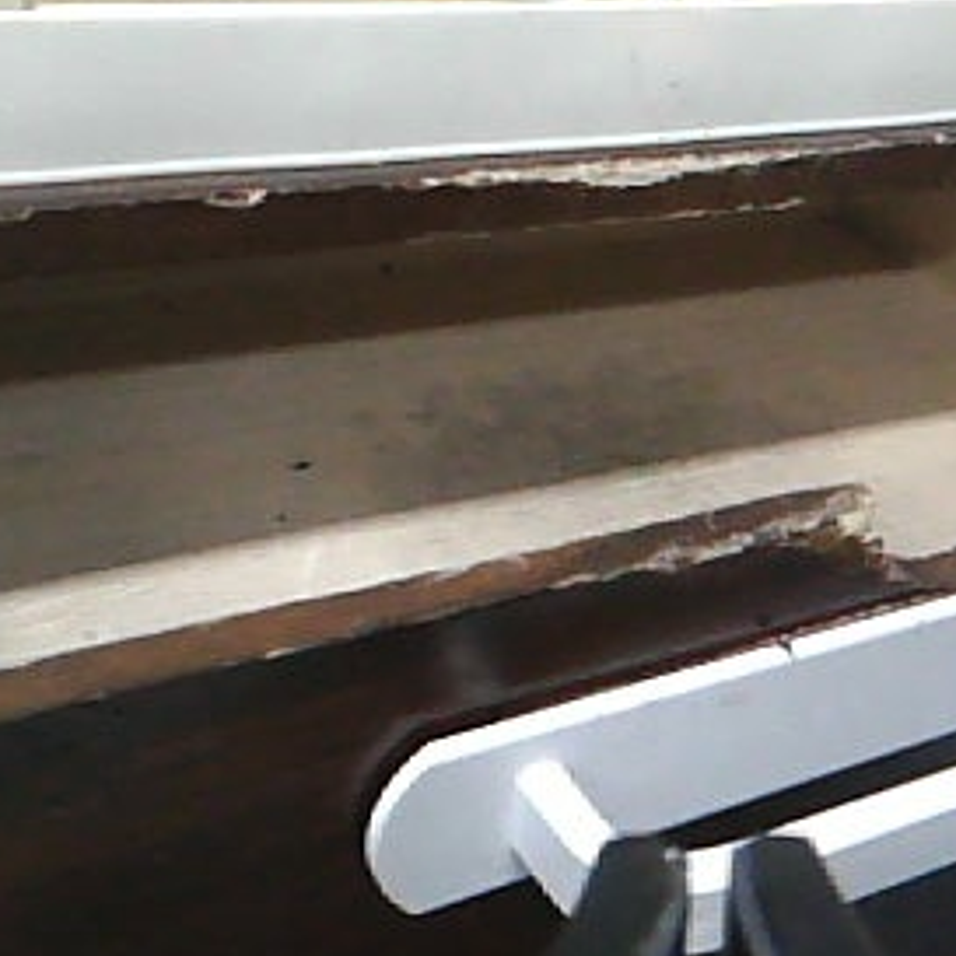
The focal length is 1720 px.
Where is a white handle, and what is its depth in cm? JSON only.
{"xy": [492, 803], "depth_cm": 23.5}
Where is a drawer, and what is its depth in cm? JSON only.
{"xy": [204, 513], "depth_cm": 34.9}
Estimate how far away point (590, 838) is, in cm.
23.0
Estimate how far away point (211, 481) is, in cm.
35.9
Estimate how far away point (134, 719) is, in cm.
20.1
